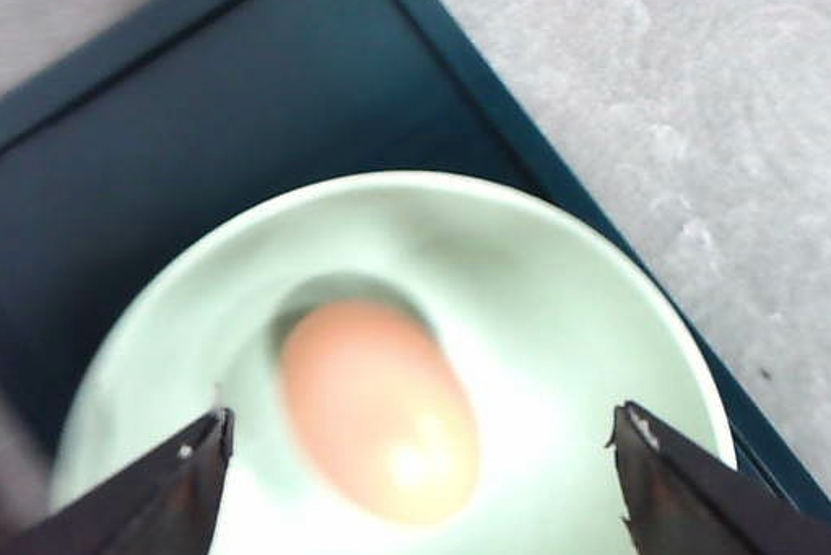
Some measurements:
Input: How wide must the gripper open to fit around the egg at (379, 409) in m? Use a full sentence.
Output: The egg at (379, 409) is approximately 0.043m in width.
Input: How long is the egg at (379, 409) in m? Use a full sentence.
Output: The estimated length of the egg at (379, 409) is 0.061m.
